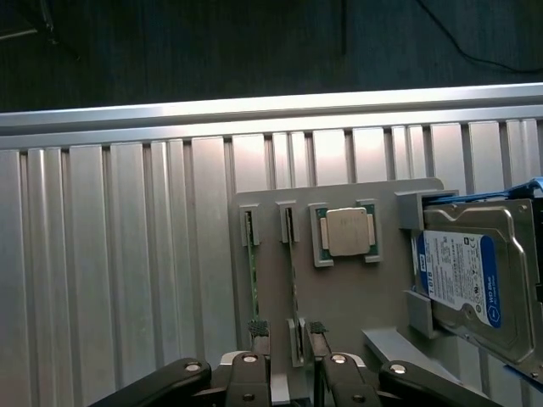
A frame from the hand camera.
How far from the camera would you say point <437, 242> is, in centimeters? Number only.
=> 26.9
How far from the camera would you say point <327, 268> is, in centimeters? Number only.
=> 31.9
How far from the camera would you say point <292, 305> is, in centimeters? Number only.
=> 31.6
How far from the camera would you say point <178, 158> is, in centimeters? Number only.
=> 32.6
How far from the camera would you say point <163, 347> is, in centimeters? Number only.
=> 31.8
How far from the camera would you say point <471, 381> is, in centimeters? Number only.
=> 32.7
